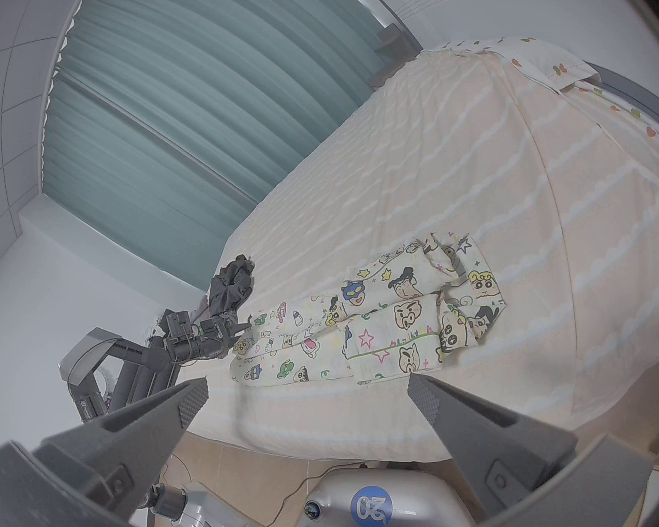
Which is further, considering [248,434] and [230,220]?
[230,220]

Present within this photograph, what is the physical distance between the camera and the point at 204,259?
90.48 inches

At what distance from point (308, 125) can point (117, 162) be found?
5.936 feet

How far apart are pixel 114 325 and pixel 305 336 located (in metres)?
2.786

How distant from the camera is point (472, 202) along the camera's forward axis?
0.316 meters

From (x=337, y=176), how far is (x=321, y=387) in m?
0.683

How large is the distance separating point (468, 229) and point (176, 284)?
3.094 metres

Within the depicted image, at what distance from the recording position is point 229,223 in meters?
1.999

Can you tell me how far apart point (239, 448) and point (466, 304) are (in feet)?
4.760

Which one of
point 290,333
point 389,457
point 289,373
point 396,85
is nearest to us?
point 389,457

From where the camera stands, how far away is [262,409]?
39.2 centimetres

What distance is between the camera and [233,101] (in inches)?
49.40

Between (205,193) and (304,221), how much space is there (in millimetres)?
1513

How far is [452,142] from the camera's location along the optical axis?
38.2 cm

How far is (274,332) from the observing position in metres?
0.505

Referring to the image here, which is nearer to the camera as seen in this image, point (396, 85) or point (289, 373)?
point (289, 373)

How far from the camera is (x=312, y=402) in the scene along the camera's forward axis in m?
0.328

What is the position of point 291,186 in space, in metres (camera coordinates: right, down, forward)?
(-0.214, -0.443, 1.179)

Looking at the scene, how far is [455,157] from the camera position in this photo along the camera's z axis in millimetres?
369

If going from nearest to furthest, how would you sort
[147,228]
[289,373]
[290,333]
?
1. [289,373]
2. [290,333]
3. [147,228]

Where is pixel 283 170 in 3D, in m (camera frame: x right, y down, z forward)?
(-0.378, -0.788, 1.706)

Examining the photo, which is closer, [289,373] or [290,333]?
[289,373]

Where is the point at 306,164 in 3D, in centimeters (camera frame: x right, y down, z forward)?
(-12.3, -57.9, 118.7)
